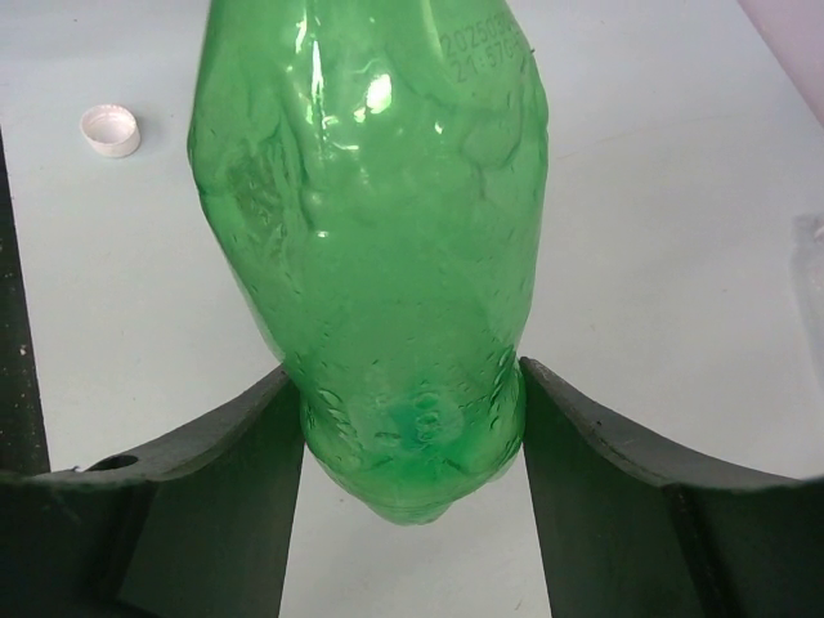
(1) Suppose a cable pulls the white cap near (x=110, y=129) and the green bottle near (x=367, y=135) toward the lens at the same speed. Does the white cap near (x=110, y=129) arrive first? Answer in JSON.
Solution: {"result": "no"}
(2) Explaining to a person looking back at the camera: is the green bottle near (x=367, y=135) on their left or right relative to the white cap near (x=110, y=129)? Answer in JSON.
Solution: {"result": "left"}
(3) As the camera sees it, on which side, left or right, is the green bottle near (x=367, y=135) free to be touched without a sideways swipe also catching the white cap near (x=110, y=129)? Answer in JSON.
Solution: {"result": "right"}
